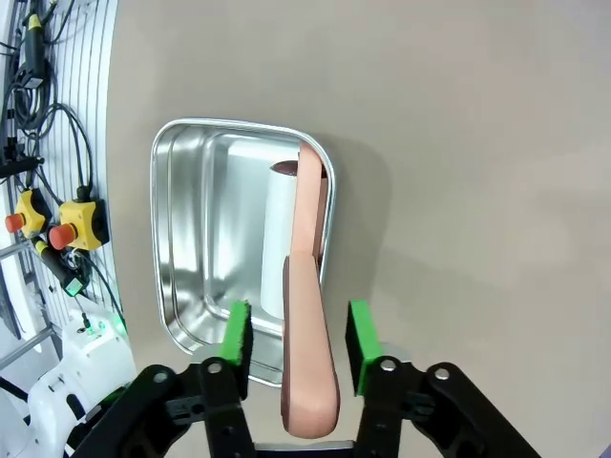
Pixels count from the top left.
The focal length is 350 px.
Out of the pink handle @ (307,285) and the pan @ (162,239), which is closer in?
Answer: the pink handle
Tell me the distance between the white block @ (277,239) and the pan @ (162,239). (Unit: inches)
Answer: about 3.7 inches
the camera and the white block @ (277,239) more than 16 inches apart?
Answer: nope
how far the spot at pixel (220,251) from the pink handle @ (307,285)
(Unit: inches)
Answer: about 5.9 inches
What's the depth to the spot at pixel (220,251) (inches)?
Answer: about 11.4 inches
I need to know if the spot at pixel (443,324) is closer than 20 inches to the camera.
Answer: yep
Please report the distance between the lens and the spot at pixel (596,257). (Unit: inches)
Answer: about 7.5 inches
